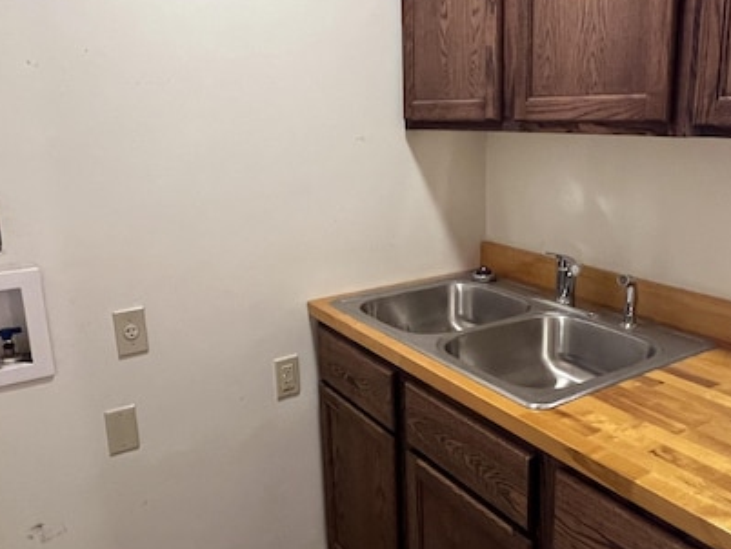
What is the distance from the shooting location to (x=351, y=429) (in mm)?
1772

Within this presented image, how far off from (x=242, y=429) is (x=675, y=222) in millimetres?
1265

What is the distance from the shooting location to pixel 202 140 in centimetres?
164

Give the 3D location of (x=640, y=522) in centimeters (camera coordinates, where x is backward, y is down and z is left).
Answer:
(-93, 36, -40)

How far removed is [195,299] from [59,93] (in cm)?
57

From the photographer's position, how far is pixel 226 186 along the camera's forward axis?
1689 mm

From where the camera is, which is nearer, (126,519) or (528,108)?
(528,108)

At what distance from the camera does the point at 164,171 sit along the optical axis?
161 cm

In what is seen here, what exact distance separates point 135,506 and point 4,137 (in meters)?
0.95

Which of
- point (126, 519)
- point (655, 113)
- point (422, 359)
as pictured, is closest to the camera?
point (655, 113)

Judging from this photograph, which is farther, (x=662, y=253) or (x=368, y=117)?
(x=368, y=117)

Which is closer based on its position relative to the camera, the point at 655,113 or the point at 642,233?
the point at 655,113

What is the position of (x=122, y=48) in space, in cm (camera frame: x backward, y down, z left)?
(-151, -51, 54)

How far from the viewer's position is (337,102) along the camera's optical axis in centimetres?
178

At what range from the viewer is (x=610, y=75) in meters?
1.22

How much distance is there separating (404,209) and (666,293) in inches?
30.8

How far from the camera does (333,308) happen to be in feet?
5.89

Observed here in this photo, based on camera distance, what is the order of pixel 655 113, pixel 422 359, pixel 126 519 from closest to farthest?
pixel 655 113
pixel 422 359
pixel 126 519

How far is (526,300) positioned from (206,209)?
894mm

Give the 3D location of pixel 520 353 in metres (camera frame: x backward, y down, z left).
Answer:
(-1.66, 0.21, -0.41)

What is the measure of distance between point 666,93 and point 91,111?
1211 mm

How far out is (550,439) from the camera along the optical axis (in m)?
1.05

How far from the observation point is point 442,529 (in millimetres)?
1439
